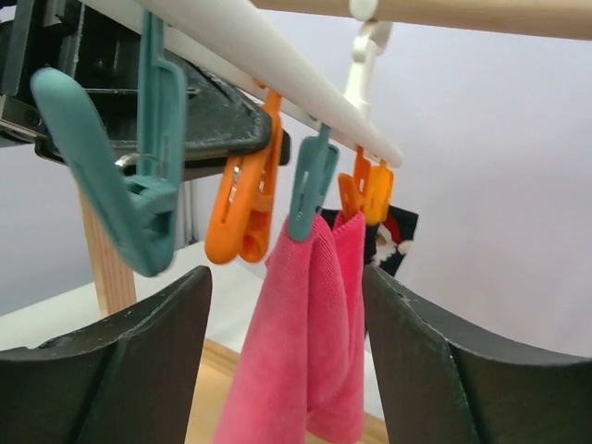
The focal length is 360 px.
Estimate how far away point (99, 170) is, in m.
0.081
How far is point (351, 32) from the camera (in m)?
0.560
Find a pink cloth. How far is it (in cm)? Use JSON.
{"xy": [299, 378], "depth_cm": 25.1}
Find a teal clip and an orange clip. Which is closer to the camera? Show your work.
Teal clip: at (134, 207), depth ≈ 9.3 cm
Orange clip: at (239, 228), depth ≈ 13.3 cm
Comparison: 9.3 < 13.3
Closer to the camera: teal clip
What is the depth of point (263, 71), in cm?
10.8
